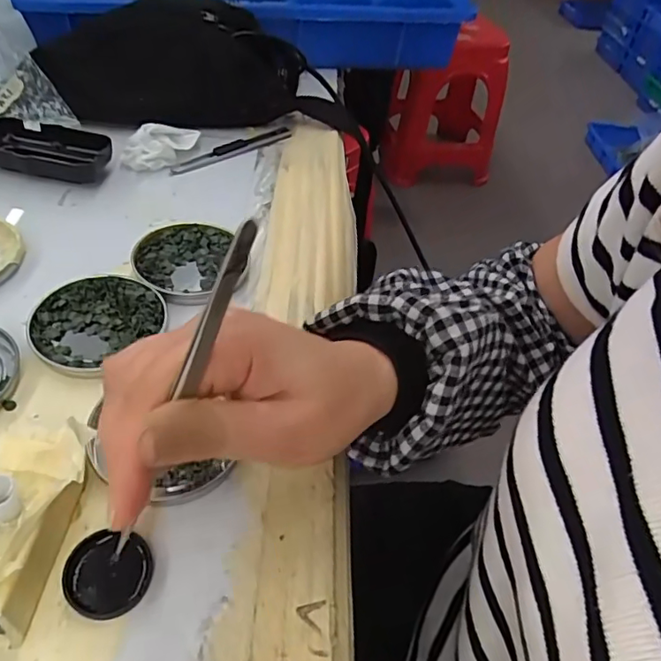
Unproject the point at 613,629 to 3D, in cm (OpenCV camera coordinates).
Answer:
(8.4, 9.0, 17.6)

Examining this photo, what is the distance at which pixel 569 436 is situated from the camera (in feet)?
0.712

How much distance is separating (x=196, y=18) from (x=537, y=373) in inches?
16.30

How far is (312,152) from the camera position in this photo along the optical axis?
0.526m

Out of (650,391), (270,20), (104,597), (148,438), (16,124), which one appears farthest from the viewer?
(270,20)

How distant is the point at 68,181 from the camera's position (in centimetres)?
43.0

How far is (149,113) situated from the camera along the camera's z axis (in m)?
0.504

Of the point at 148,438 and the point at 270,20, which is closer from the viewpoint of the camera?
the point at 148,438

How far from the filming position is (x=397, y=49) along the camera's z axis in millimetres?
654

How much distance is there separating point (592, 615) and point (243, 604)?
135 mm

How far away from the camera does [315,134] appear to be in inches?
21.54

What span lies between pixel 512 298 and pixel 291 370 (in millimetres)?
184

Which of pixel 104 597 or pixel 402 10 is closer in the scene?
pixel 104 597

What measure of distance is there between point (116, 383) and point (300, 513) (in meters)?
0.115

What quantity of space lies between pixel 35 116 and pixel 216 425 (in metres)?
0.443

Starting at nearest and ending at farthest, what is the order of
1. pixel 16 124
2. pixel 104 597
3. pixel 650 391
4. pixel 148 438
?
pixel 148 438, pixel 650 391, pixel 104 597, pixel 16 124

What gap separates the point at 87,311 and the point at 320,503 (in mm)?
186

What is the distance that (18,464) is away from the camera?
0.232m

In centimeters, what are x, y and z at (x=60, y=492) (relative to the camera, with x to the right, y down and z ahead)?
(-11.3, 6.7, 22.6)

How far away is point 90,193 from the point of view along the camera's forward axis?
425mm

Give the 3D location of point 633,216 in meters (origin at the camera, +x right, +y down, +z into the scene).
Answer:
(0.139, -0.053, 0.264)

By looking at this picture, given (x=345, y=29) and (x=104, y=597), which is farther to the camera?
(x=345, y=29)

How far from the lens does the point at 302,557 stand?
0.842 feet
